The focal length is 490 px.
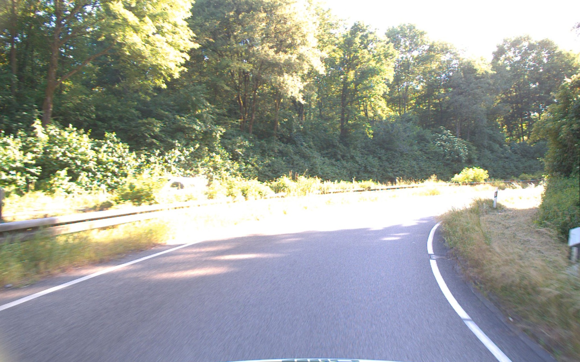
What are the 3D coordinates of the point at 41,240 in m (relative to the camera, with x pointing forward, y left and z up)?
(7.27, 3.77, -0.89)

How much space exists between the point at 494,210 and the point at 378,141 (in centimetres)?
3258

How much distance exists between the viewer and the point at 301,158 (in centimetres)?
4437

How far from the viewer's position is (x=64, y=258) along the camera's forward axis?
737 centimetres

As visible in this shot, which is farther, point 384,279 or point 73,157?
point 73,157

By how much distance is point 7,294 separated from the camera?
5835 mm

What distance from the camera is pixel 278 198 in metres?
18.5

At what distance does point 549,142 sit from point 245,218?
19780mm

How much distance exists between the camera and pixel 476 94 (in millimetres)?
63591

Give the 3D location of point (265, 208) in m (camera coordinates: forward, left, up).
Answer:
(17.65, 1.04, -1.05)

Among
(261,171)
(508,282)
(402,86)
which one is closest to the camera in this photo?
(508,282)

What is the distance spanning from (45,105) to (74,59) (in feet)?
10.8

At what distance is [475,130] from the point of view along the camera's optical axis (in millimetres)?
67820

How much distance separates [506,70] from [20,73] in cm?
7048

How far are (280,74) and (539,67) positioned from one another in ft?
179

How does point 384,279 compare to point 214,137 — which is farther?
point 214,137

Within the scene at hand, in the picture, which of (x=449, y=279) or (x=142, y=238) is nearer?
(x=449, y=279)

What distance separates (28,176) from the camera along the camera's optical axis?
23086mm

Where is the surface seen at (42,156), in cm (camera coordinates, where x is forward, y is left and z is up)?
(2395, 1240, 101)

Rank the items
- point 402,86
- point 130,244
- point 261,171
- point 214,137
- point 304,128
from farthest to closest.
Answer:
point 402,86 > point 304,128 > point 261,171 > point 214,137 > point 130,244

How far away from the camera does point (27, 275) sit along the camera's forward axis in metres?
6.75

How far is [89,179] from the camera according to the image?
25656 millimetres

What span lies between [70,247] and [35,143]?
19653 millimetres
